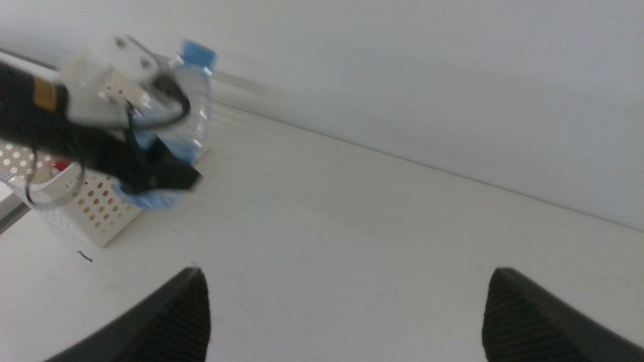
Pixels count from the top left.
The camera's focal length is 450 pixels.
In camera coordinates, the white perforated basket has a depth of 58.4 centimeters.
